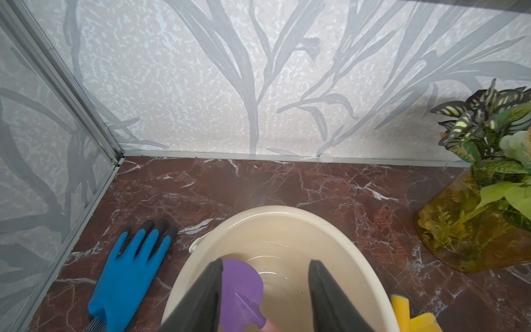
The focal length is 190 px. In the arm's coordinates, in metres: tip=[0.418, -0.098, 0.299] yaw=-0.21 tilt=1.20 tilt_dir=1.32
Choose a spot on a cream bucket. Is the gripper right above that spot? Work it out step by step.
Cream bucket: pixel (286, 210)
Spot straight below the gripper: (250, 315)
Offset right in the picture: about 0.037 m
Offset up in the picture: about 0.091 m
Picture right, in the arm's axes = (cos(yaw), sin(yaw)) = (cos(-0.21), sin(-0.21)) = (0.978, -0.208)
Picture up, in the arm's axes = (-sin(yaw), cos(yaw)) = (0.208, 0.978)
Move = offset right * picture right + offset up * picture up = 0.037 * (0.978, -0.208) + 0.091 * (0.208, 0.978) = (0.055, 0.081) m
New position = tip + move = (0.418, -0.098) + (0.055, 0.081) = (0.473, -0.017) m
Distance to move = sqrt(0.055^2 + 0.081^2) = 0.098 m
Lined up (within 0.02 m)? 0.098 >= 0.02, so no
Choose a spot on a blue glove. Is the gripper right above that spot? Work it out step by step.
Blue glove: pixel (129, 273)
Spot straight below the gripper: (250, 315)
Offset right in the picture: about -0.204 m
Offset up in the picture: about 0.056 m
Picture right, in the arm's axes = (cos(yaw), sin(yaw)) = (cos(-0.21), sin(-0.21)) = (0.978, -0.208)
Picture up, in the arm's axes = (-sin(yaw), cos(yaw)) = (0.208, 0.978)
Move = offset right * picture right + offset up * picture up = -0.204 * (0.978, -0.208) + 0.056 * (0.208, 0.978) = (-0.188, 0.097) m
New position = tip + move = (0.418, -0.098) + (-0.188, 0.097) = (0.230, -0.001) m
Distance to move = sqrt((-0.188)^2 + 0.097^2) = 0.212 m
Lined up (within 0.02 m)? 0.212 >= 0.02, so no
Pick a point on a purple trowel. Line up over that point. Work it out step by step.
Purple trowel: pixel (241, 287)
Spot straight below the gripper: (250, 315)
Offset right in the picture: about -0.015 m
Offset up in the picture: about 0.026 m
Picture right, in the arm's axes = (cos(yaw), sin(yaw)) = (cos(-0.21), sin(-0.21)) = (0.978, -0.208)
Picture up, in the arm's axes = (-sin(yaw), cos(yaw)) = (0.208, 0.978)
Move = offset right * picture right + offset up * picture up = -0.015 * (0.978, -0.208) + 0.026 * (0.208, 0.978) = (-0.009, 0.029) m
New position = tip + move = (0.418, -0.098) + (-0.009, 0.029) = (0.409, -0.069) m
Distance to move = sqrt((-0.009)^2 + 0.029^2) = 0.030 m
Lined up before the move (within 0.02 m)? 0.030 >= 0.02, so no
